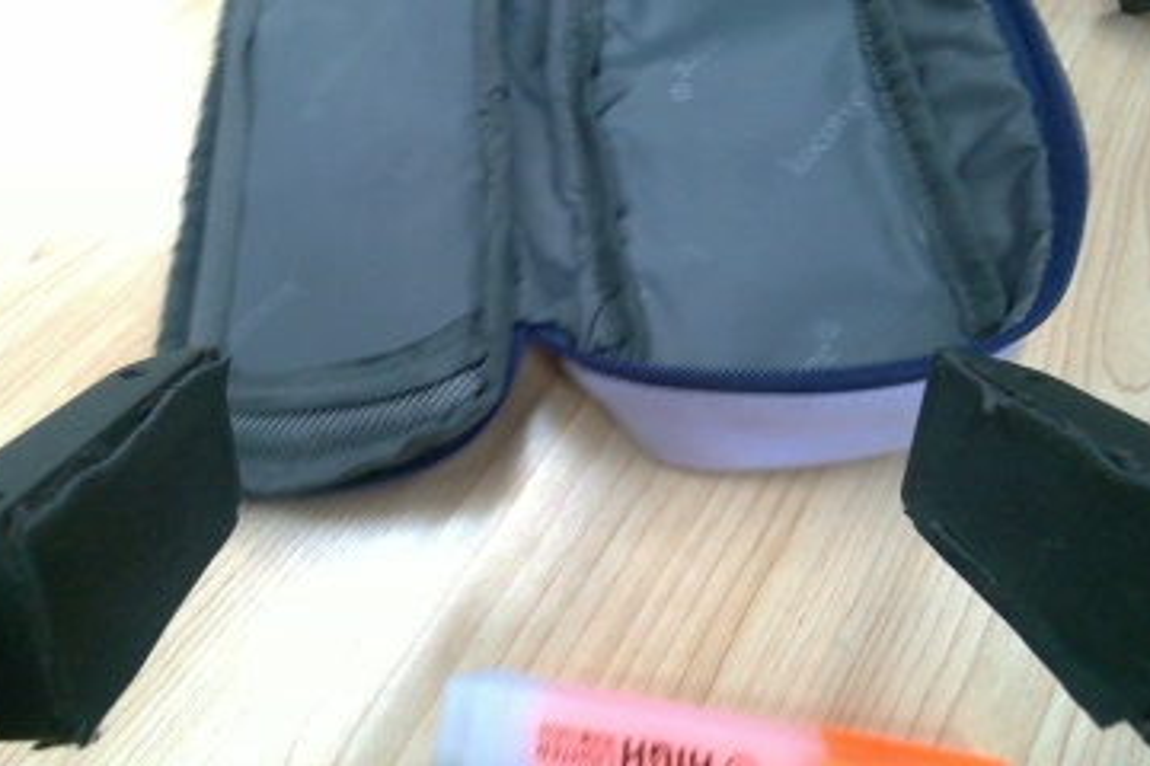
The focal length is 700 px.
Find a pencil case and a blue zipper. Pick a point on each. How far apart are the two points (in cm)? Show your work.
Pencil case: pixel (736, 199), depth: about 20.9 cm
Blue zipper: pixel (1027, 43), depth: about 19.6 cm
Offset across the image: about 9.0 cm
Depth offset = 20.9 - 19.6 = 1.3 cm
Straight-line distance = sqrt(offset across the image^2 + depth offset^2) = sqrt(9.0^2 + 1.3^2) = 9.1 cm
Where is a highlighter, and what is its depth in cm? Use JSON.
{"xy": [519, 722], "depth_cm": 14.7}
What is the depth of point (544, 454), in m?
0.186
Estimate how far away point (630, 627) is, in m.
0.168
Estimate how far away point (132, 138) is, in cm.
23.5
